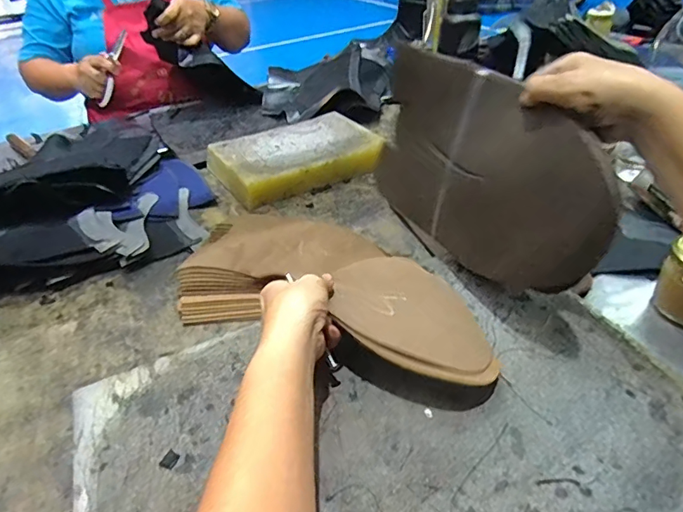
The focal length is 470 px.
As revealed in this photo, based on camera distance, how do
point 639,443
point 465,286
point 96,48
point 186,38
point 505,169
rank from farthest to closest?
point 96,48
point 186,38
point 465,286
point 505,169
point 639,443

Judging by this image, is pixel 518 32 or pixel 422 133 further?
pixel 422 133

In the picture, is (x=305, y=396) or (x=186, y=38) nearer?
(x=305, y=396)

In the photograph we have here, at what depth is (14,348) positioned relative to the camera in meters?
0.59

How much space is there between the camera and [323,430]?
14.45 inches

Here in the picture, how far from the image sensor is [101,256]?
68.6 cm

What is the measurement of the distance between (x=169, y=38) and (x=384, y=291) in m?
0.85

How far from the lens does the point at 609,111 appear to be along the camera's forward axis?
1.098ft

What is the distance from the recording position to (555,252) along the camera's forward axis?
369 mm

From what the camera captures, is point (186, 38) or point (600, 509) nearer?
point (600, 509)

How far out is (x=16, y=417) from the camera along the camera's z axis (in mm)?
504

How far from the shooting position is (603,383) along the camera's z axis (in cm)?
38.0

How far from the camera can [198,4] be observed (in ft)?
3.32

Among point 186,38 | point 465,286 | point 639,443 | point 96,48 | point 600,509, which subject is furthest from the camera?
point 96,48

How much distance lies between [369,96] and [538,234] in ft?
2.76

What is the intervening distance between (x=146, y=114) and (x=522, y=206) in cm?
104.4

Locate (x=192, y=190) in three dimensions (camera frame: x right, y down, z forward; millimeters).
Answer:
(-273, -120, 869)

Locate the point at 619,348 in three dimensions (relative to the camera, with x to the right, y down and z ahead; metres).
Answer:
(0.236, 0.078, 0.402)

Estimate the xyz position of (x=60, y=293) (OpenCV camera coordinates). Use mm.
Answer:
(-396, 53, 670)

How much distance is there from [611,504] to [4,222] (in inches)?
35.02

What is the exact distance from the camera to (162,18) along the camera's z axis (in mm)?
965

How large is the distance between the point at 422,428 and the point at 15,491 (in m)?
0.38

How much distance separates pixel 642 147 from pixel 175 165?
81.6 cm
